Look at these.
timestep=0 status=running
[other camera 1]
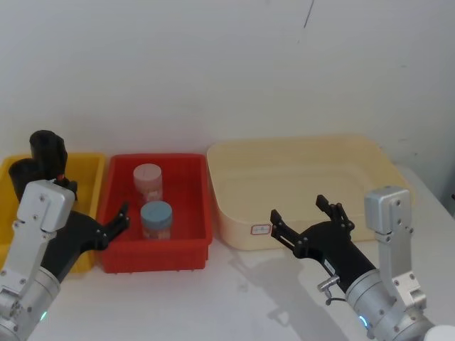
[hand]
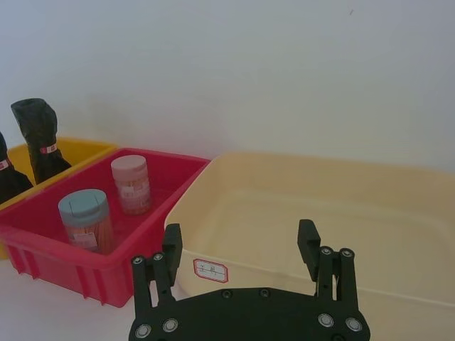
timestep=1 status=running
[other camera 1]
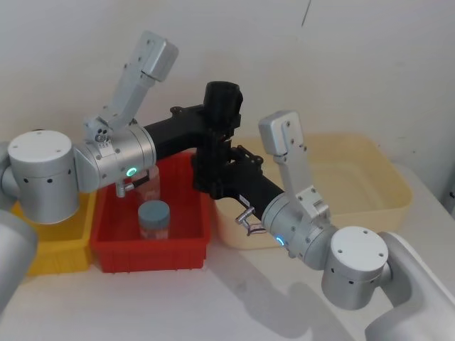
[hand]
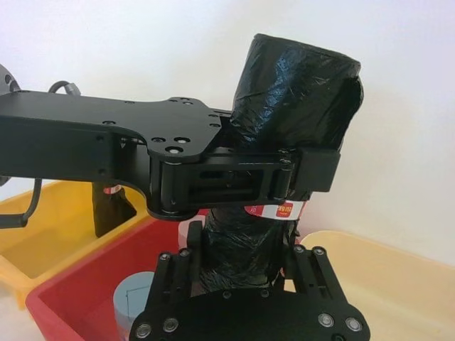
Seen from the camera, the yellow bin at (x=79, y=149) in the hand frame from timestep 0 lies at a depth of 53.3cm.
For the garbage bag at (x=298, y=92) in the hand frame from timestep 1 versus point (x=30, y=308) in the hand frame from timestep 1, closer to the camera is the garbage bag at (x=298, y=92) in the hand frame from timestep 1.
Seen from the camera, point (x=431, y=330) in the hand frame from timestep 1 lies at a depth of 32.9cm.
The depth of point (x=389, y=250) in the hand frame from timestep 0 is 36.0cm.
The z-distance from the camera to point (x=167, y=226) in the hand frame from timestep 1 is 39.3cm.
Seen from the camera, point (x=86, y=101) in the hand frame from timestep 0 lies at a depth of 51.6cm.
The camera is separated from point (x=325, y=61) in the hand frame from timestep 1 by 10.4cm.
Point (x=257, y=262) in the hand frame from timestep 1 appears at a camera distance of 14.9cm.
